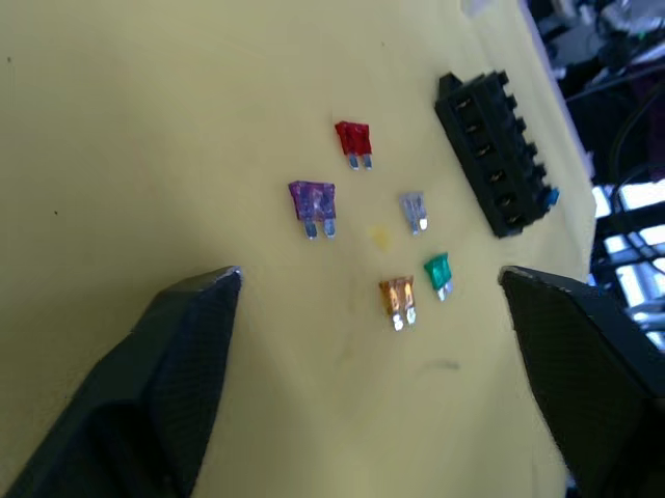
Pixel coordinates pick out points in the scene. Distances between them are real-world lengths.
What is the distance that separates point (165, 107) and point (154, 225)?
34mm

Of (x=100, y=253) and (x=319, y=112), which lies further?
(x=319, y=112)

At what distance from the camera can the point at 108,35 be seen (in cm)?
10.0

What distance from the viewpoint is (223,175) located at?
0.114m

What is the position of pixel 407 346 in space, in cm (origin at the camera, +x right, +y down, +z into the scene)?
(2.8, 3.7, 15.3)

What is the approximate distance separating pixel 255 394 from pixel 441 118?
19.8cm

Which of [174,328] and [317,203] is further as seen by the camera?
[317,203]

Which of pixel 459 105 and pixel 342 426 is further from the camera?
pixel 459 105

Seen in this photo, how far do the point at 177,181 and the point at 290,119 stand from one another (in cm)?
5.4

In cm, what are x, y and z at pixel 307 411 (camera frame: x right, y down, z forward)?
(-0.7, 4.4, 11.0)

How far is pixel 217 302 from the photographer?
8.5 centimetres

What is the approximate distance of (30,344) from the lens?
7.2cm

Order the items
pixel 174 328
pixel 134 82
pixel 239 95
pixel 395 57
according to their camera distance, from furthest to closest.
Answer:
pixel 395 57 > pixel 239 95 > pixel 134 82 > pixel 174 328

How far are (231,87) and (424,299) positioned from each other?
0.109 metres

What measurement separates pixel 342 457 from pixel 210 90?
11.1 cm

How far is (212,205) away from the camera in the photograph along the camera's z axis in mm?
108

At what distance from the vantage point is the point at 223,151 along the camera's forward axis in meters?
0.117

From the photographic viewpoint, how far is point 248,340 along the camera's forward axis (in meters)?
0.104

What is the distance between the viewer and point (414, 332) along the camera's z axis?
15.8 cm

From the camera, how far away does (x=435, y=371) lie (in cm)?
16.0

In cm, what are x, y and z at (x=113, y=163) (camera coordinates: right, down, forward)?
(-4.9, -1.9, 9.2)

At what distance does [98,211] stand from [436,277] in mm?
136

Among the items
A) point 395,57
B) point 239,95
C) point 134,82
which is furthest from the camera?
point 395,57
